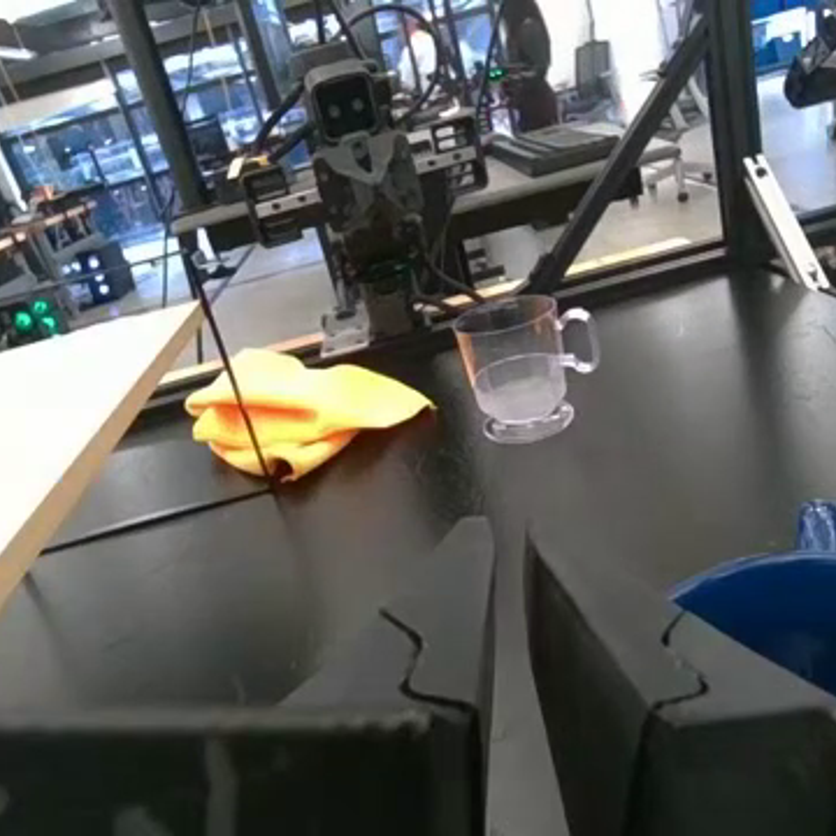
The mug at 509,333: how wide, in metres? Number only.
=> 0.092
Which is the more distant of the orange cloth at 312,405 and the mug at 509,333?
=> orange cloth
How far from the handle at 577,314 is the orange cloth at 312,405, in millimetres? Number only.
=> 215
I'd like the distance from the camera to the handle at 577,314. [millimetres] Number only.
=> 503
